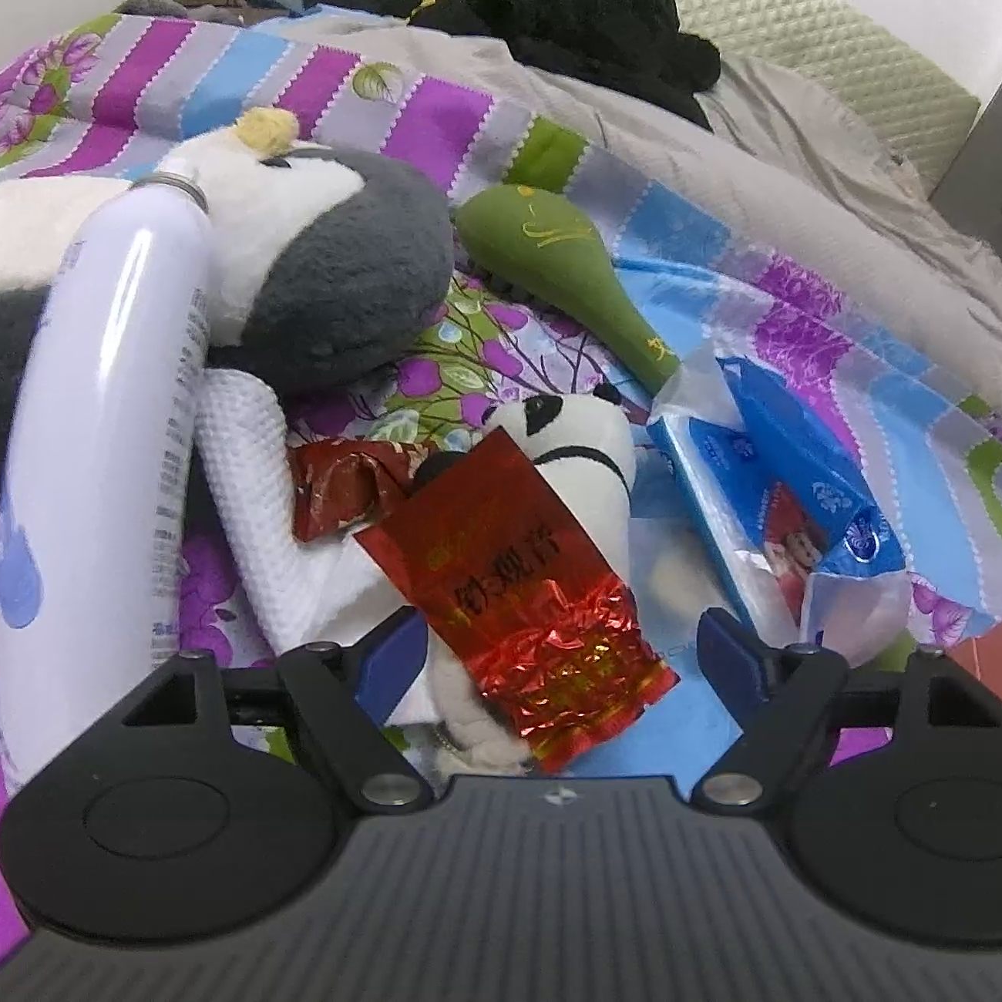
**The white towel @ column 323, row 590 would fall on which page of a book spread, left or right, if the image is printed mirrored?**
right

**Would shoving the white towel @ column 323, row 590 leftward bring it closer to the middle of the picture?**
no

